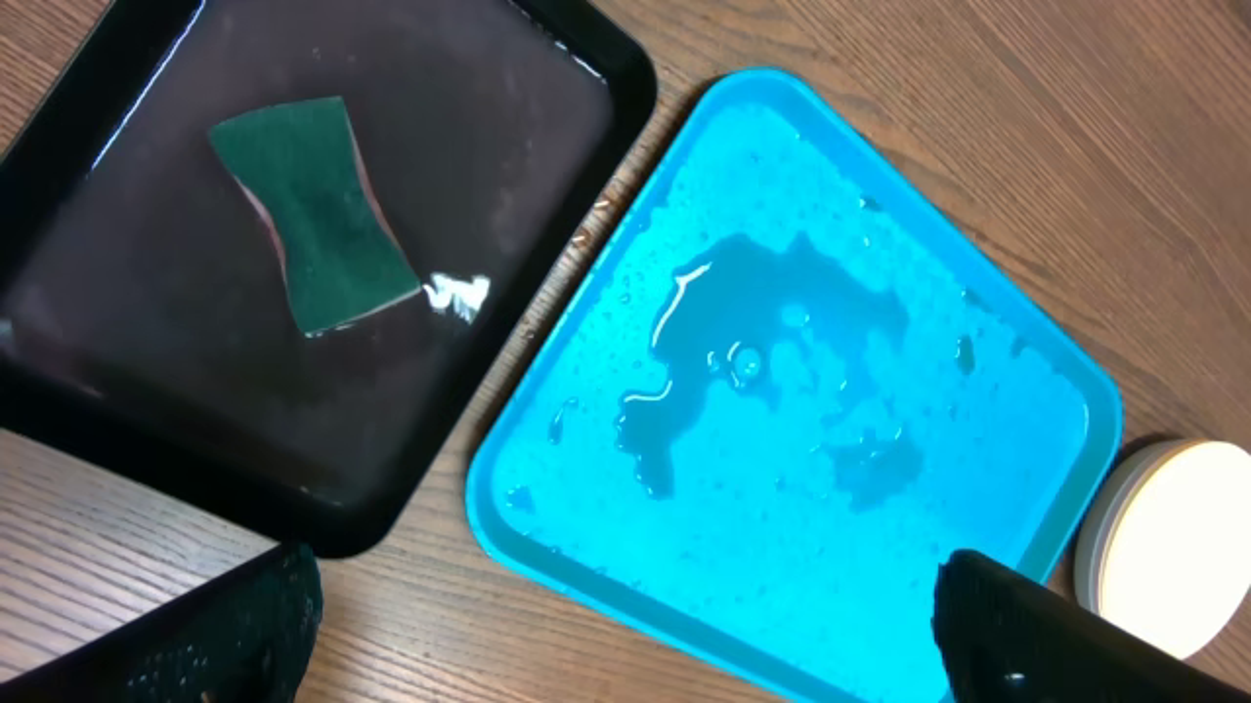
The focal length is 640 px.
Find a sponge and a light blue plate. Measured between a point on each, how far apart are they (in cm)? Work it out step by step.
Sponge: at (284, 147), depth ≈ 25.3 cm
Light blue plate: at (810, 413), depth ≈ 38.9 cm
Offset in the image plane ≈ 27.7 cm
Depth offset = 38.9 - 25.3 = 13.6 cm
Total distance = sqrt(offset in the image plane^2 + depth offset^2) = sqrt(27.7^2 + 13.6^2) = 30.9 cm
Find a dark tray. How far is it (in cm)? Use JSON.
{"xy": [167, 379], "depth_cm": 27.6}
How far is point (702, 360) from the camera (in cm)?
36.1
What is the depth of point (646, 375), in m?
0.351
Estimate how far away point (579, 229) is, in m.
0.299
